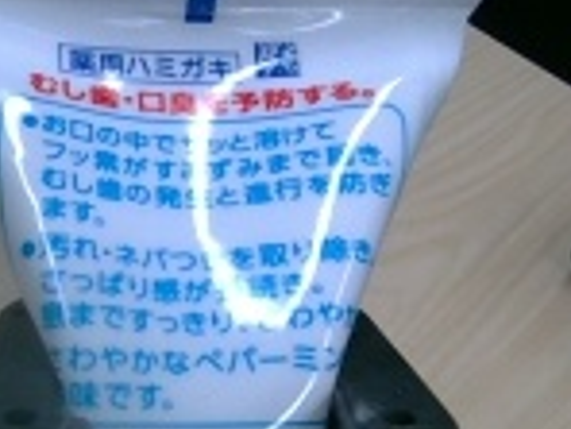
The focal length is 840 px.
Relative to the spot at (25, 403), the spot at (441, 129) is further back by forty-two centimetres.
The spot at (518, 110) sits fifty-three centimetres from the camera.
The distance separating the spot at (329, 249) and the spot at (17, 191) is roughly three centimetres.
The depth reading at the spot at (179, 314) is eight centimetres.
